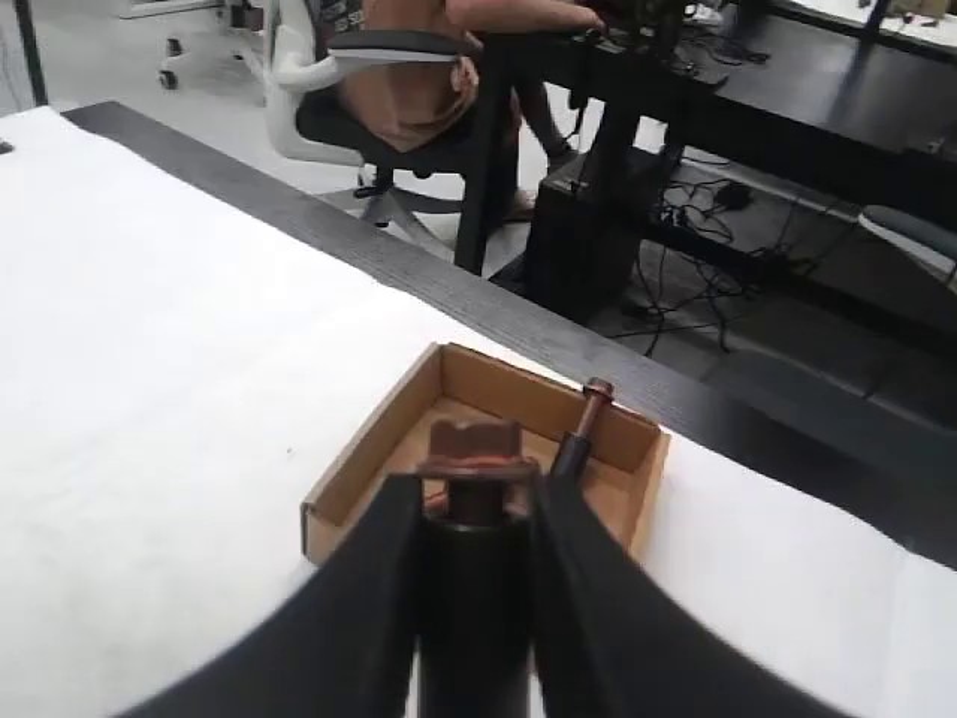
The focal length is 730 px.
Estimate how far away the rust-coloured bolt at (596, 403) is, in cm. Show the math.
True size: about 3.3 cm
Edges: (590, 433), (601, 379)
Size in the image = sqrt((601 - 590)^2 + (433 - 379)^2) = 55 px
Depth = focal length * true size / size in the image = 730 * 3.3 / 55 = 43.8 cm
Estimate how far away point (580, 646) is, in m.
0.077
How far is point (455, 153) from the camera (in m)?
1.653
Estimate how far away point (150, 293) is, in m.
0.533
